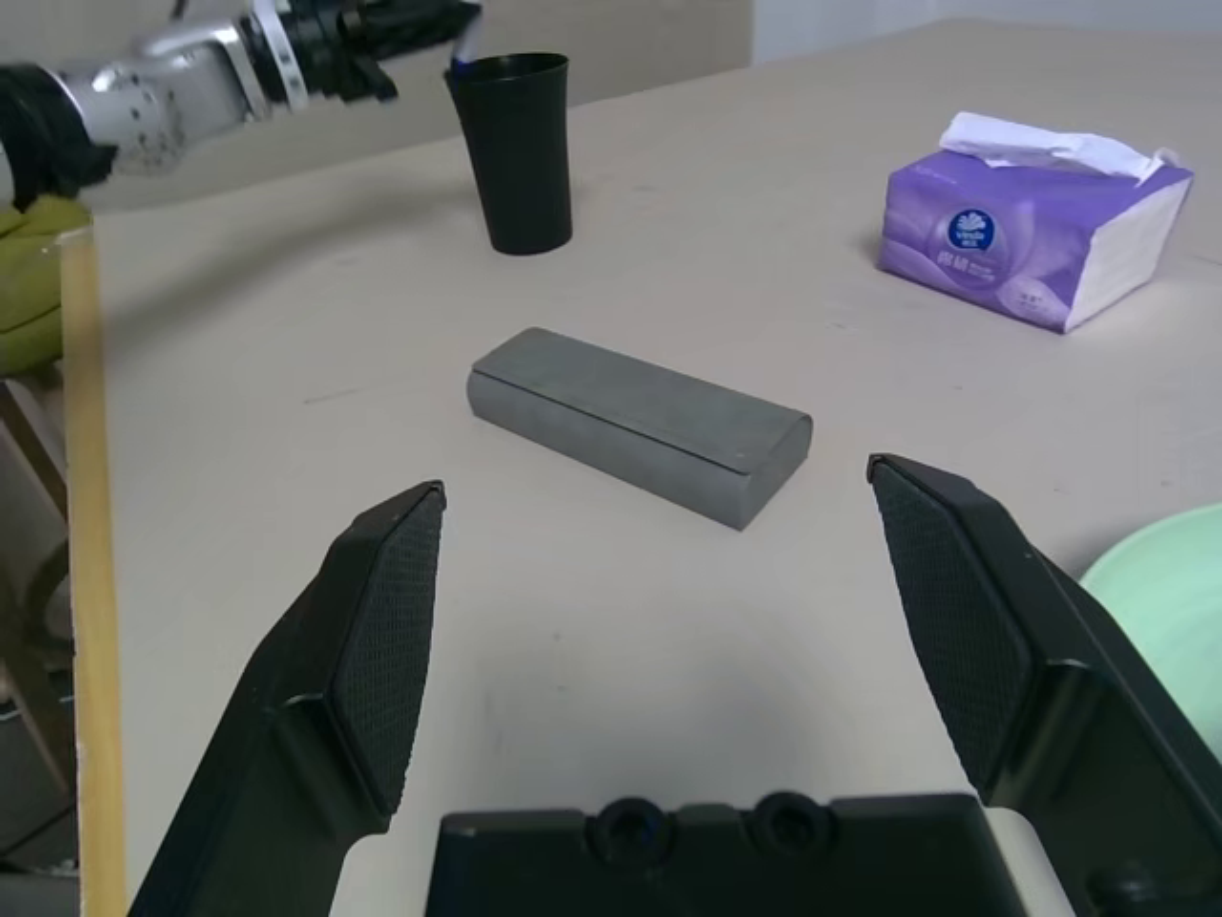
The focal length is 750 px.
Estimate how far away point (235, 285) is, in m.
0.54
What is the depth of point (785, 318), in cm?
43.5
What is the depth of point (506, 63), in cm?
51.5
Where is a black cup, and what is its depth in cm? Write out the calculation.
Location: (510, 104)
Opposite edges: (507, 56), (512, 253)
Apparent size = √((512 - 507)² + (253 - 56)²) = 197 px
Physical size ≈ 13.2 cm
Distance from the camera = focal length · physical size / apparent size = 750 · 13.2 / 197 = 50.3 cm
